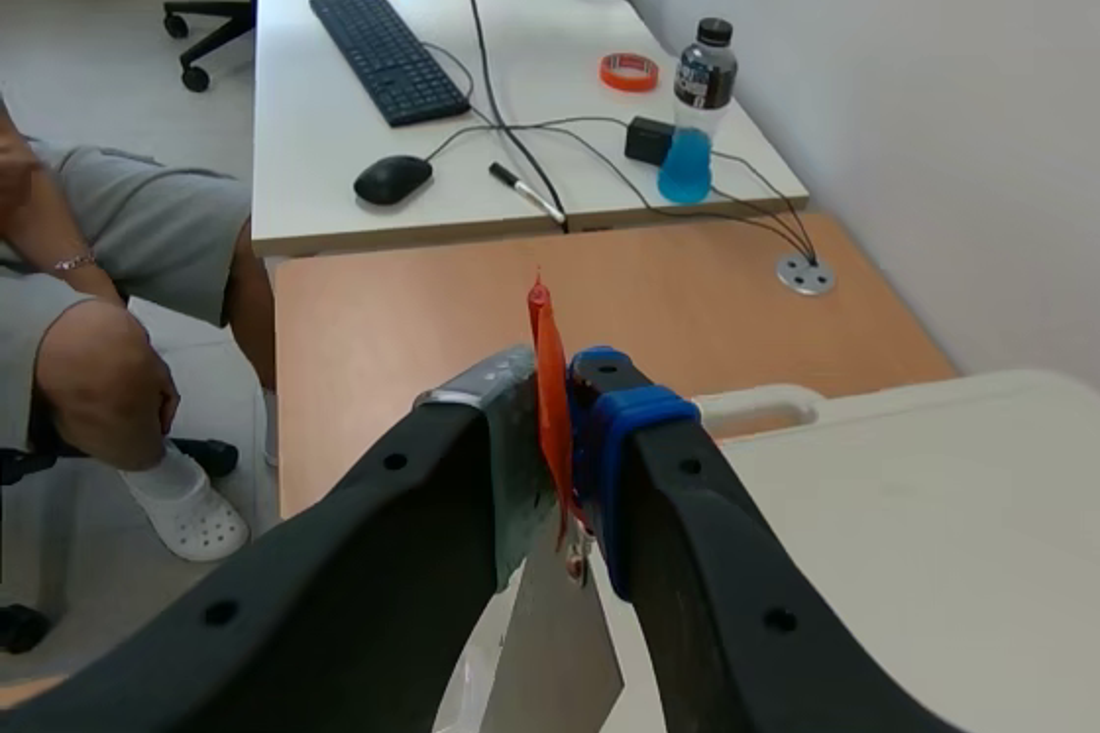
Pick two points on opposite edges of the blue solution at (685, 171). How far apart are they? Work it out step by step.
Real size ≈ 9.1 cm
Opposite edges: (685, 128), (685, 203)
Size in pixels = 203 - 128 = 75 px
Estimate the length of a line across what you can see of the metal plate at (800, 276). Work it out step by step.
Real size ≈ 7.2 cm
Opposite edges: (775, 268), (835, 281)
Size in pixels = √((835 - 775)² + (281 - 268)²) = 61 px
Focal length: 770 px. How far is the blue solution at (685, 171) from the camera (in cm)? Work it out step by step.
Distance = focal length · real size / size in pixels = 770 · 9.1 / 75 = 93.4 cm
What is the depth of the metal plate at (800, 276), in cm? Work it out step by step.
Distance = focal length · real size / size in pixels = 770 · 7.2 / 61 = 90.9 cm
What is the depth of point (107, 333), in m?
0.866
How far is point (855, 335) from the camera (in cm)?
85.6
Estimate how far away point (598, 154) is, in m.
1.009
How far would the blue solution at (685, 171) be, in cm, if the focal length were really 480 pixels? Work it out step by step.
Distance = focal length · real size / size in pixels = 480 · 9.1 / 75 = 58.2 cm
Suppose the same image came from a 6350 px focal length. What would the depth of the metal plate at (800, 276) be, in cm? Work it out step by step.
Distance = focal length · real size / size in pixels = 6350 · 7.2 / 61 = 749.5 cm
